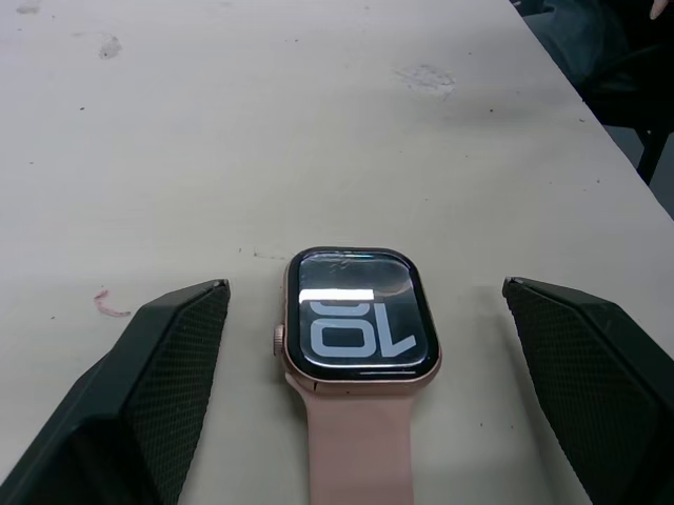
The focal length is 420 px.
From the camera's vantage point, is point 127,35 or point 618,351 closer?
point 618,351

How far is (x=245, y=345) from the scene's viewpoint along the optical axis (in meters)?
0.101

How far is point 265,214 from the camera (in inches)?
5.02

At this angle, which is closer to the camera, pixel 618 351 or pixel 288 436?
pixel 618 351

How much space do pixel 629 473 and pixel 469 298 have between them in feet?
0.186

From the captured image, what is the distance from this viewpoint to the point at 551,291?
0.275ft

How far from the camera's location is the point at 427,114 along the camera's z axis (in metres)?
0.174

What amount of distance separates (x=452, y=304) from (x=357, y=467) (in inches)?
1.99

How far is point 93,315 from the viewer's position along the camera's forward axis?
0.103 meters

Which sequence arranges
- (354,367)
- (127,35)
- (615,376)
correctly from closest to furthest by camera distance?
(615,376), (354,367), (127,35)

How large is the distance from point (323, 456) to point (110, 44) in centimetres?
20.2

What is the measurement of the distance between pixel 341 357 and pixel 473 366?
38mm

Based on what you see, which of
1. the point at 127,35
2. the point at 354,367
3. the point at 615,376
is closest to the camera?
the point at 615,376

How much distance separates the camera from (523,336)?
88 millimetres

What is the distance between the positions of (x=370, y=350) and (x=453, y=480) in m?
0.033

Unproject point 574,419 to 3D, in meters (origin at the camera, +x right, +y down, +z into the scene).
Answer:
(0.046, 0.031, 0.074)

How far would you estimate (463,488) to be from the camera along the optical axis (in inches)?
3.33

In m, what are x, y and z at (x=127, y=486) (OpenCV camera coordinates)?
(-0.030, 0.035, 0.060)

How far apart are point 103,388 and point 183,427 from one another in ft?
0.059

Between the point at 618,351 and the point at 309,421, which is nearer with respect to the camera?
the point at 618,351

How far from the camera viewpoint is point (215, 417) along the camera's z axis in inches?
3.41

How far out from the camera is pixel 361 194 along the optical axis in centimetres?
13.6

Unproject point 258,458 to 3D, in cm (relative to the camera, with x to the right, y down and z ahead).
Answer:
(-1.5, 4.4, 8.6)
